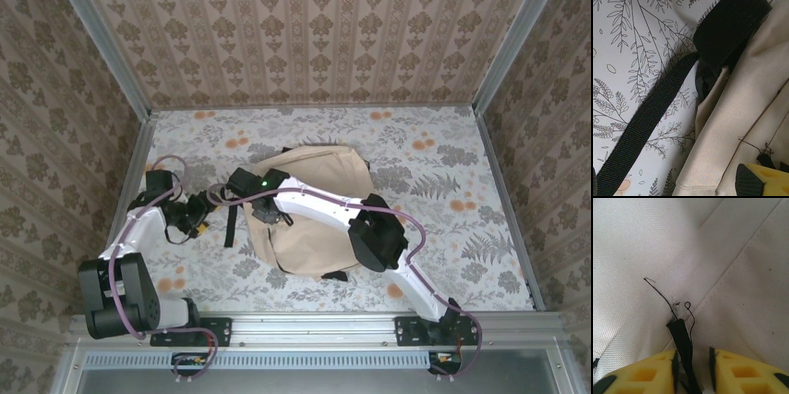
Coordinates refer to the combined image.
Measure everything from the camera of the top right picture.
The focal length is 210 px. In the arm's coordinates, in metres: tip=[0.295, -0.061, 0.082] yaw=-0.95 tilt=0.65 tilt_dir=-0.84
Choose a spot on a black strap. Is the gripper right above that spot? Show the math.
Black strap: pixel (649, 124)
Where the gripper would land: (605, 118)
Error right in the image ≈ 0.035 m
Error up in the image ≈ -0.016 m
Image right, in the arm's axes = (cos(yaw), sin(yaw)) = (cos(-0.95), sin(-0.95)) = (0.582, -0.813)
Image up, in the arm's axes = (-sin(yaw), cos(yaw)) = (0.813, 0.582)
Move = error right × image right + error up × image up = 0.035 × (0.582, -0.813) + (-0.016) × (0.813, 0.582) = (0.007, -0.038) m
New position = tip + move = (0.295, -0.061) + (0.007, -0.038) = (0.302, -0.099) m
Distance to move = √(0.007² + (-0.038)²) = 0.039 m
Lined up (within 0.02 m)? 0.039 ≥ 0.02, so no
